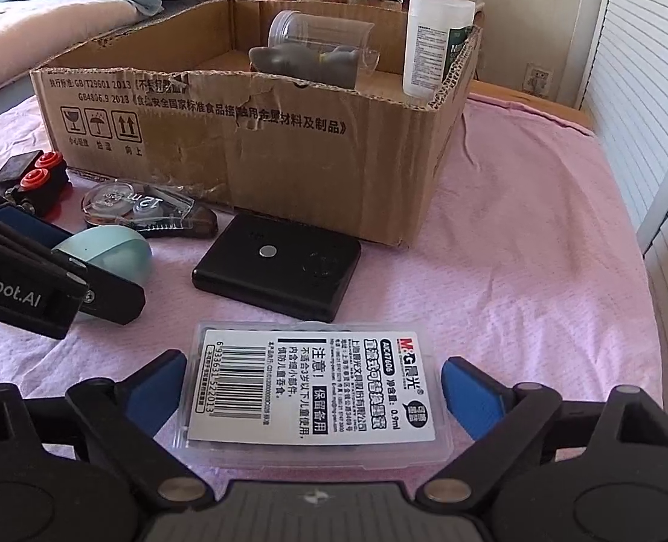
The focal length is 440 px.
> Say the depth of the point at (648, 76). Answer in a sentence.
From the viewpoint of this photo, the point at (648, 76) is 639 millimeters away.
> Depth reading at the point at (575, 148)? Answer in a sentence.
From the viewpoint of this photo, the point at (575, 148) is 327 millimeters away.
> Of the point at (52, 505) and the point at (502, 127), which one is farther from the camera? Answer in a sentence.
Of the point at (502, 127) and the point at (52, 505), the one farther from the camera is the point at (502, 127).
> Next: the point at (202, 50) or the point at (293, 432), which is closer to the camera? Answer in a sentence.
Between the point at (202, 50) and the point at (293, 432), the one more in the foreground is the point at (293, 432).
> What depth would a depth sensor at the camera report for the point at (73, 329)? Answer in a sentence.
The image puts the point at (73, 329) at a depth of 176 millimeters.
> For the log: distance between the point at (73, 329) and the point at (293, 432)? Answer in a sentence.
The distance separating the point at (73, 329) and the point at (293, 432) is roughly 119 millimeters.
